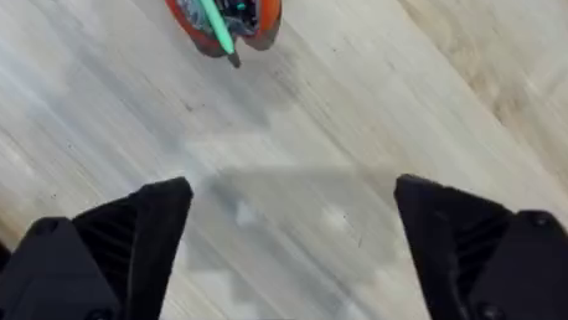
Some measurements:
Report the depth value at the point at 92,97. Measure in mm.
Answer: Roughly 400 millimetres
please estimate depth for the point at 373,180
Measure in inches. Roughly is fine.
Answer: Roughly 17 inches
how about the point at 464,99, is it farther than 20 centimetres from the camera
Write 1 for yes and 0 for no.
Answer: 1
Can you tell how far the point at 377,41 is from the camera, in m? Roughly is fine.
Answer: Roughly 0.42 metres
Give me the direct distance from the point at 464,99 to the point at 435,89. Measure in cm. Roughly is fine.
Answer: Roughly 3 centimetres
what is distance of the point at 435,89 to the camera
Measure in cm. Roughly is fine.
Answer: Roughly 43 centimetres
